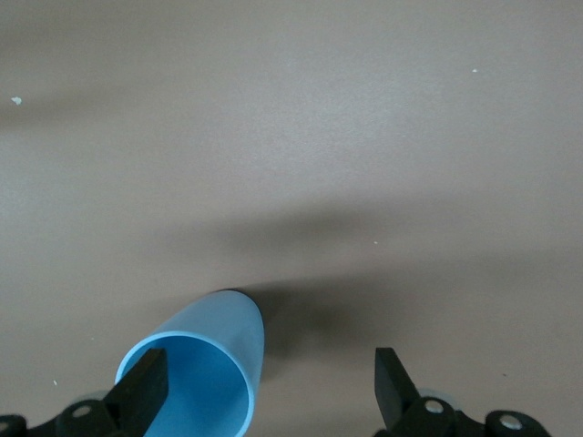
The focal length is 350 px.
Prompt: Locate the blue cup and estimate the distance from the camera (m). Write "none" for anything that's not in the picture.
Response: column 219, row 342, 0.19 m

